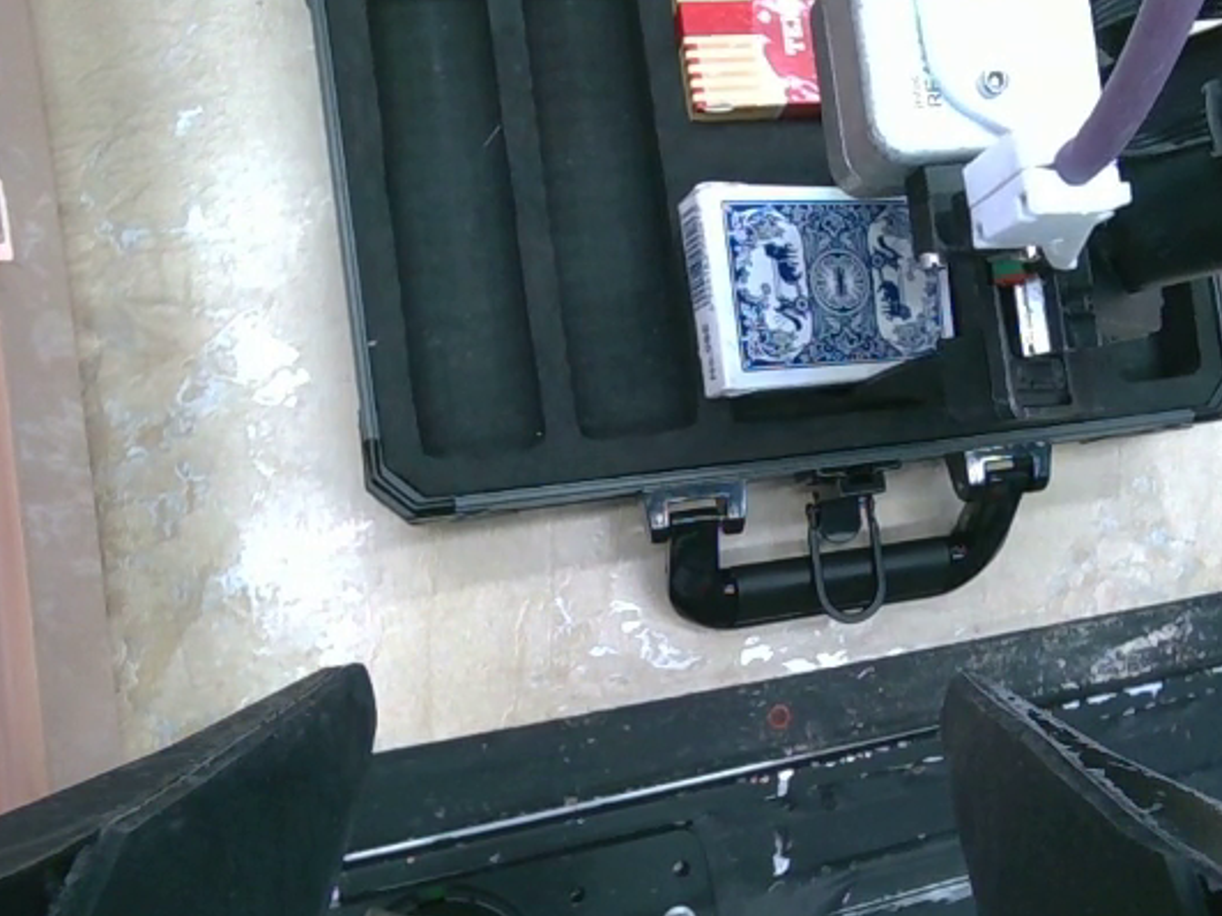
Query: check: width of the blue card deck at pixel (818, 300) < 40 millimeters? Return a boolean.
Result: False
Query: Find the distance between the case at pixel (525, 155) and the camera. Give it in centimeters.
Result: 33.4 centimeters
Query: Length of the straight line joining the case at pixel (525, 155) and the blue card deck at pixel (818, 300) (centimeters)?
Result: 11.0 centimeters
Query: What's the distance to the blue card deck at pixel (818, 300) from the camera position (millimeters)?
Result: 325 millimeters
